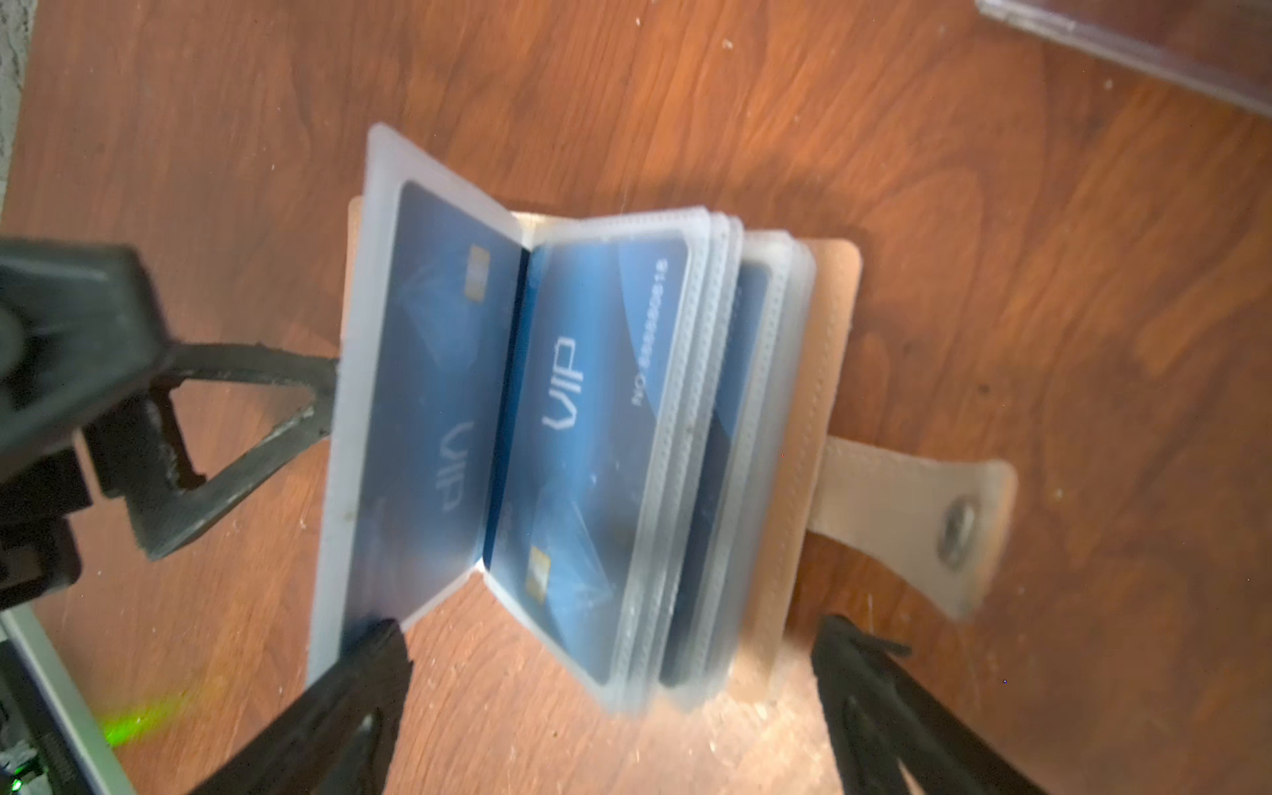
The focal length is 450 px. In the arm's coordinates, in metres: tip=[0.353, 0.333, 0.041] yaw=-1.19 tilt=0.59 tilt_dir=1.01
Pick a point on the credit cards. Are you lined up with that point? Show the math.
Credit cards: at (604, 385)
Spot straight below the gripper: (617, 644)
Gap right in the picture ≈ -0.003 m
Gap up in the picture ≈ 0.052 m
Picture right, in the arm's axes = (cos(yaw), sin(yaw)) = (cos(-1.19), sin(-1.19)) = (0.372, -0.928)
Picture up, in the arm's axes = (-sin(yaw), cos(yaw)) = (0.928, 0.372)
Move = gap right × picture right + gap up × picture up = -0.003 × (0.372, -0.928) + 0.052 × (0.928, 0.372) = (0.047, 0.022) m
New position = tip + move = (0.353, 0.333) + (0.047, 0.022) = (0.400, 0.355) m
Distance to move = √(0.047² + 0.022²) = 0.052 m
Lined up (within 0.02 m)? 0.052 ≥ 0.02, so no
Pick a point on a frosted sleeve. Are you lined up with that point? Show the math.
Frosted sleeve: at (355, 330)
Spot straight below the gripper: (617, 644)
Gap right in the picture ≈ -0.031 m
Gap up in the picture ≈ 0.060 m
Picture right, in the arm's axes = (cos(yaw), sin(yaw)) = (cos(-1.19), sin(-1.19)) = (0.372, -0.928)
Picture up, in the arm's axes = (-sin(yaw), cos(yaw)) = (0.928, 0.372)
Move = gap right × picture right + gap up × picture up = -0.031 × (0.372, -0.928) + 0.060 × (0.928, 0.372) = (0.044, 0.051) m
New position = tip + move = (0.353, 0.333) + (0.044, 0.051) = (0.397, 0.384) m
Distance to move = √(0.044² + 0.051²) = 0.067 m
Lined up (within 0.02 m)? 0.067 ≥ 0.02, so no
